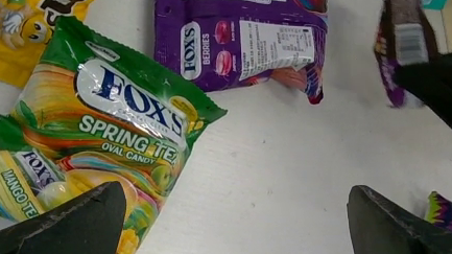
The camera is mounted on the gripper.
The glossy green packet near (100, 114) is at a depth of 252 mm.
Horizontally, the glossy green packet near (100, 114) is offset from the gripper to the left.
